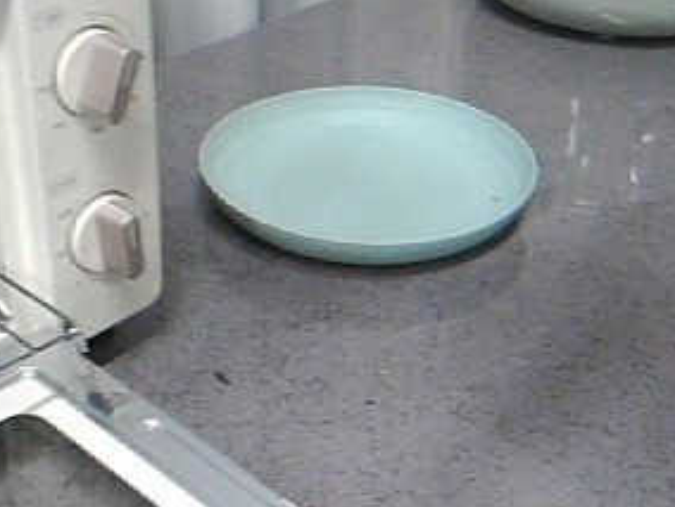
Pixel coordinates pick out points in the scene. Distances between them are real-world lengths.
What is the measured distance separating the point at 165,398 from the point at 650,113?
1.441 feet

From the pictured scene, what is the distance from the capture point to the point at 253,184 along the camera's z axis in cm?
68.3

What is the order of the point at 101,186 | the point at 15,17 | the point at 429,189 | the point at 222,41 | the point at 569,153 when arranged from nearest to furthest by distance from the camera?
1. the point at 15,17
2. the point at 101,186
3. the point at 429,189
4. the point at 569,153
5. the point at 222,41

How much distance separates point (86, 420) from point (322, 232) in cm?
22.3

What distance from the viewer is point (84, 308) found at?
20.11 inches

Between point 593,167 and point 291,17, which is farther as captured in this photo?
point 291,17

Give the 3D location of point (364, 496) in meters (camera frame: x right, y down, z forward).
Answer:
(0.011, 0.101, 0.488)

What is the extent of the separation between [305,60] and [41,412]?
18.21 inches

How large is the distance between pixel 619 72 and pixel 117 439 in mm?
549

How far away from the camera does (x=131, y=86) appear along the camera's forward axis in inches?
18.91

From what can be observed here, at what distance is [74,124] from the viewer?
464 millimetres

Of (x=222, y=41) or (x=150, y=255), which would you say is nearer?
(x=150, y=255)

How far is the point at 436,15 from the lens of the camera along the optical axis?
959 mm

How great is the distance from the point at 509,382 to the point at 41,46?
264 mm

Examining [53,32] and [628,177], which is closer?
[53,32]

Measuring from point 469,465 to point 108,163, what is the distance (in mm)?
200

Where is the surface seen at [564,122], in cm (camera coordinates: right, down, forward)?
(15.5, -8.9, 79.5)

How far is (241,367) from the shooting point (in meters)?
0.56

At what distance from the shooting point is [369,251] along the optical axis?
2.021 ft

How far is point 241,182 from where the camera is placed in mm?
680

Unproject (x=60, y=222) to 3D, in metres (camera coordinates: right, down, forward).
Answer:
(-0.112, -0.012, 0.479)

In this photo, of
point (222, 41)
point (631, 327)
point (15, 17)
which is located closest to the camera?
point (15, 17)

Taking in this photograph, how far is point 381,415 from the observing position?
0.53 metres
